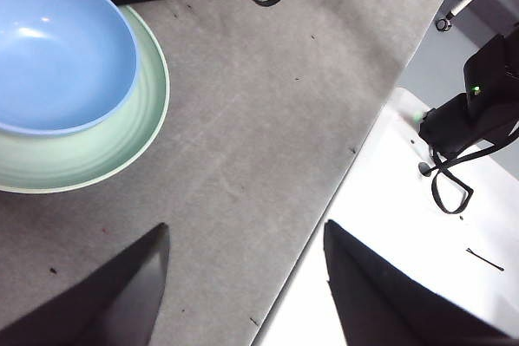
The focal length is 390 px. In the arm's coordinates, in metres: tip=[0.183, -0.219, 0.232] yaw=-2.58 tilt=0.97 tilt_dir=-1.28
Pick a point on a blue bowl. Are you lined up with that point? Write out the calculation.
Blue bowl: at (51, 60)
Spot straight below the gripper: (149, 323)
Offset right in the picture ≈ -0.106 m
Offset up in the picture ≈ 0.180 m
Picture right, in the arm's axes = (cos(yaw), sin(yaw)) = (cos(-2.58), sin(-2.58)) = (-0.846, -0.533)
Picture up, in the arm's axes = (-sin(yaw), cos(yaw)) = (0.533, -0.846)
Move = offset right × picture right + offset up × picture up = -0.106 × (-0.846, -0.533) + 0.180 × (0.533, -0.846) = (0.186, -0.096) m
Target = tip + move = (0.183, -0.219) + (0.186, -0.096) = (0.369, -0.315) m
Distance to move = √(0.186² + (-0.096)²) = 0.209 m
Lined up (within 0.02 m)? 0.209 ≥ 0.02, so no
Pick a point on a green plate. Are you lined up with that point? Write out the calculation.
Green plate: at (1, 161)
Spot straight below the gripper: (149, 323)
Offset right in the picture ≈ -0.116 m
Offset up in the picture ≈ 0.088 m
Picture right, in the arm's axes = (cos(yaw), sin(yaw)) = (cos(-2.58), sin(-2.58)) = (-0.846, -0.533)
Picture up, in the arm's axes = (-sin(yaw), cos(yaw)) = (0.533, -0.846)
Move = offset right × picture right + offset up × picture up = -0.116 × (-0.846, -0.533) + 0.088 × (0.533, -0.846) = (0.145, -0.013) m
Target = tip + move = (0.183, -0.219) + (0.145, -0.013) = (0.328, -0.232) m
Distance to move = √(0.145² + (-0.013)²) = 0.146 m
Lined up (within 0.02 m)? 0.146 ≥ 0.02, so no
